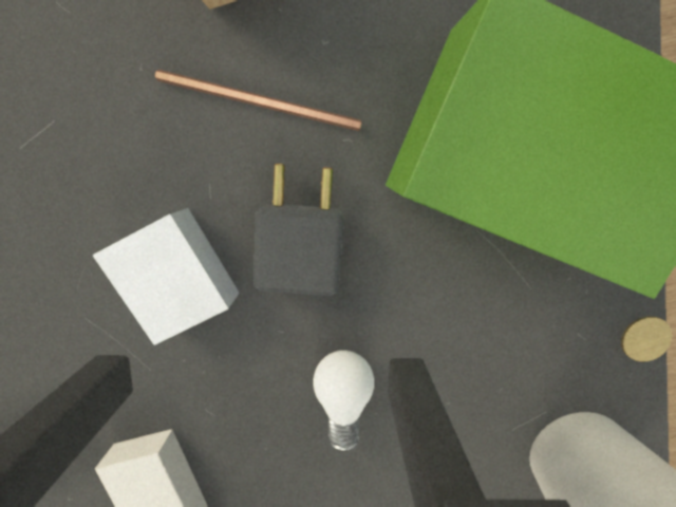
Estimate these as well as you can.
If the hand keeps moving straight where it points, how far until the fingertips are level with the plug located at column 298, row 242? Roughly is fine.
31 mm
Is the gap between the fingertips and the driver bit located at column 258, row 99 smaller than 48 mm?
nope
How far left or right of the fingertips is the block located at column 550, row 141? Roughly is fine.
right 89 mm
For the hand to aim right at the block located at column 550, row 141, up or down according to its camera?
up
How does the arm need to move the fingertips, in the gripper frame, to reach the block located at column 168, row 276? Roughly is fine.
left 41 mm; up 25 mm; forward 30 mm
